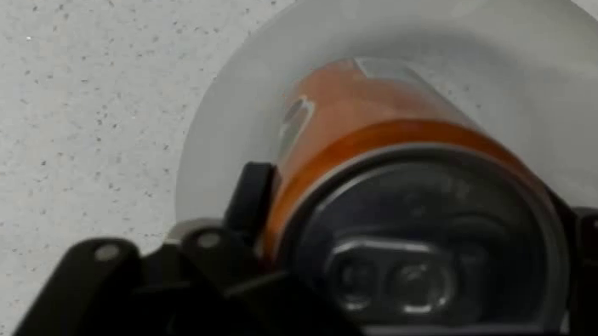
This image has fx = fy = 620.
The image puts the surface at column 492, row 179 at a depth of 11.2 cm.
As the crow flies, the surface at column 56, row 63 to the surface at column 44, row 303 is 25.1 cm.
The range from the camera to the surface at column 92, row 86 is 32.8 cm.
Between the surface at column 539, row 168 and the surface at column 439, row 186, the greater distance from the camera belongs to the surface at column 539, row 168.
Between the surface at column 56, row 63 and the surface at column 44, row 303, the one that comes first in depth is the surface at column 44, row 303.
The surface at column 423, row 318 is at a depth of 11.7 cm.
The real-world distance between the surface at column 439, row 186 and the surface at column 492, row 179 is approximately 1.0 cm.
